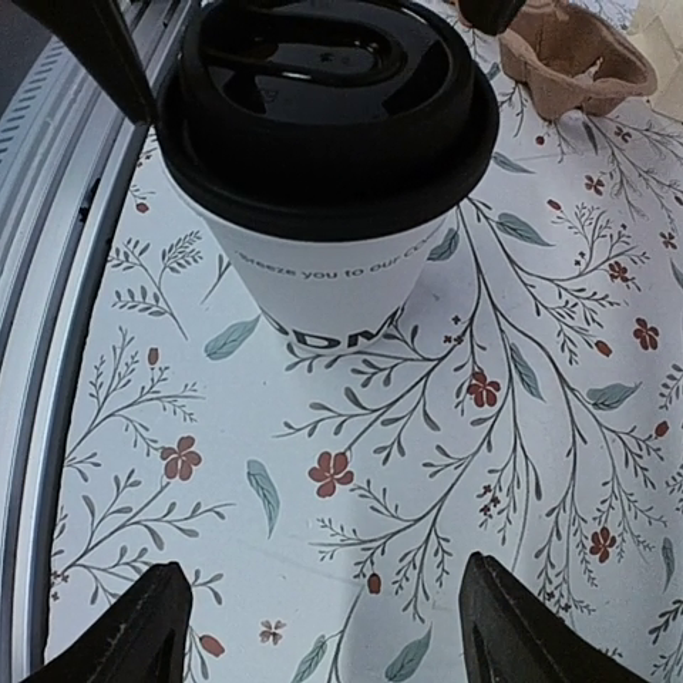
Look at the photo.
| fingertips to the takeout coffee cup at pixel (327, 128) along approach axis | 3.4cm |
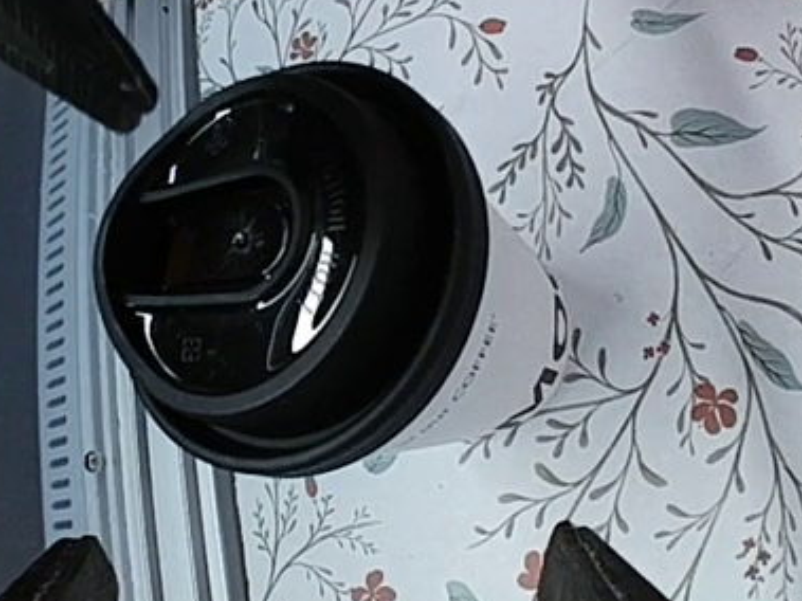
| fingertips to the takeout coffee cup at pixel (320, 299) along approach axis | 4.2cm |
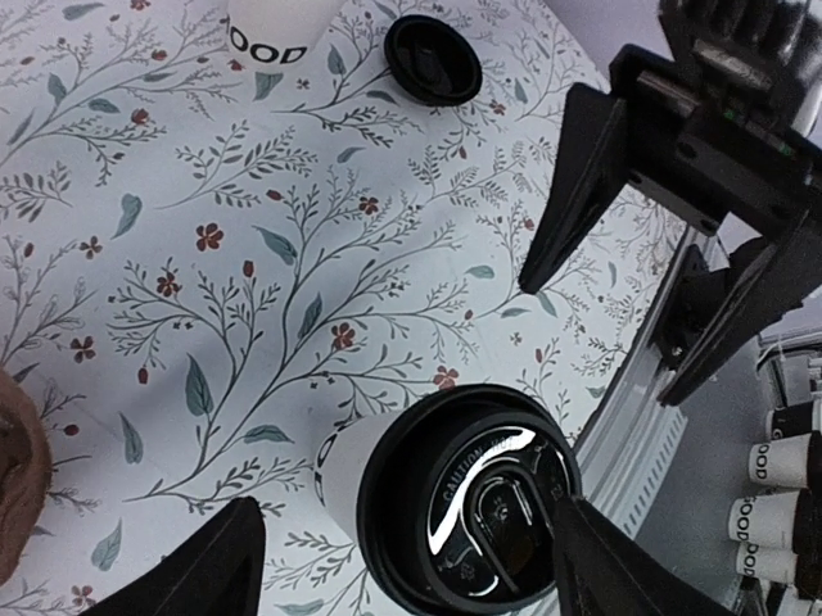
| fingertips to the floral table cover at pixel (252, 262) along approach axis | 16.0cm |
